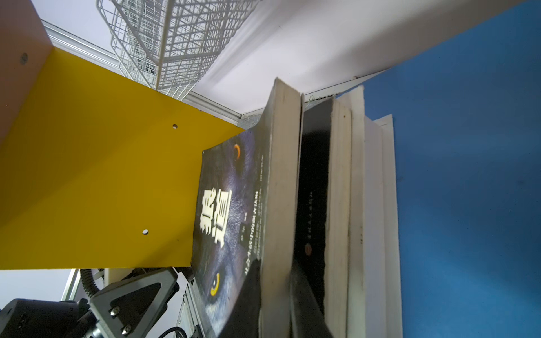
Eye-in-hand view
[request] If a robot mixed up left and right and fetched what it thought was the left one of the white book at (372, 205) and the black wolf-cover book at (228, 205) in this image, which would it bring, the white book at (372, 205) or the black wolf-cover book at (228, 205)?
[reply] the white book
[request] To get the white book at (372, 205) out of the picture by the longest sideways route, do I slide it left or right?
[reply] left
